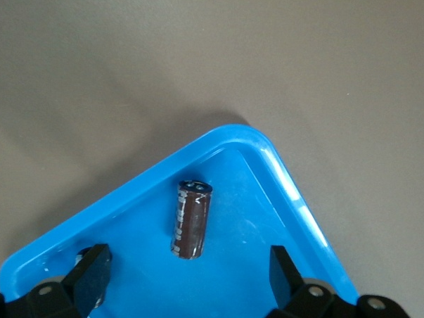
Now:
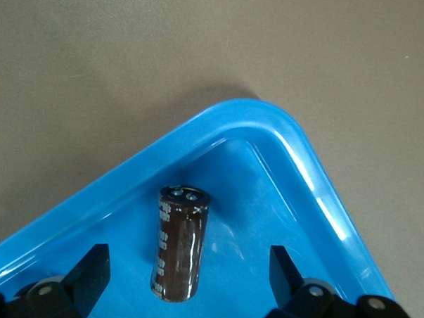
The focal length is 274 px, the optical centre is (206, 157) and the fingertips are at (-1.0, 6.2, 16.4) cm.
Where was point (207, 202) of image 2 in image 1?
[210, 191]
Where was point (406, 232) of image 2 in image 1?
[352, 216]
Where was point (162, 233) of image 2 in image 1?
[180, 211]
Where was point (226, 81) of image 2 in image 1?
[224, 110]
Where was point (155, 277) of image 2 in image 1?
[174, 241]
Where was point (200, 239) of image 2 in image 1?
[205, 215]
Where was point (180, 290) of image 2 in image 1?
[191, 251]
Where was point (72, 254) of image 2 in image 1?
[114, 228]
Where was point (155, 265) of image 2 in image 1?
[174, 233]
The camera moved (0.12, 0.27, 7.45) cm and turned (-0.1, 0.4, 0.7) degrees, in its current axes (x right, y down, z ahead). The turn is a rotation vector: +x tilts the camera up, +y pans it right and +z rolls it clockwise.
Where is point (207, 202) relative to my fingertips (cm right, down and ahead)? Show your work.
Same point in image 1: (210, 191)
Lens distortion: small
Without the rotation = (210, 191) rotated by (0.1, -0.4, -0.7) degrees = (208, 190)
Disparity in y = 190 − 202 = -12 px
Pixels from centre = 190 − 157 = 33 px
Depth = (focal length × move down − pixels from centre × move ahead) / disparity = (274 × 0.27 − 33 × 7.45) / (-12) = (73.98 − 245.85) / (-12) = -171.87 / (-12) = 14.3 cm
Right of the camera = (x − centre x) × depth / focal length = (207 − 206) × 14.3 / 274 = 0.1 cm
Down from the camera = (y − centre y) × depth / focal length = (202 − 157) × 14.3 / 274 = 2.3 cm
From the fingertips = (right, down, depth) − fingertips = (0.1, 2.3, 14.3) − (-1.0, 6.2, 16.4) = (1.1, -3.9, -2.1) cm
If I closed now, would that point be between the fingertips? no
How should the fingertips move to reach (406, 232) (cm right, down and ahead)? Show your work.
Same point in image 1: (352, 216)
Lens distortion: small
Without the rotation = (352, 216) rotated by (0.1, -0.4, -0.7) degrees = (350, 214)
Disparity in x = 350 − 406 = -56 px
Pixels from centre = 350 − 206 = 144 px
Depth = (focal length × move right − pixels from centre × move ahead) / disparity = (274 × 0.12 − 144 × 7.45) / (-56) = (32.88 − 1072.8) / (-56) = -1039.92 / (-56) = 18.6 cm
Right of the camera ≈ 13.7 cm
Down from the camera ≈ 5.2 cm
From the fingertips = (right, down, depth) − fingertips = (13.7, 5.2, 18.6) − (-1.0, 6.2, 16.4) = (14.7, -1.0, 2.2) cm
If I closed now, would that point be between the fingertips? no
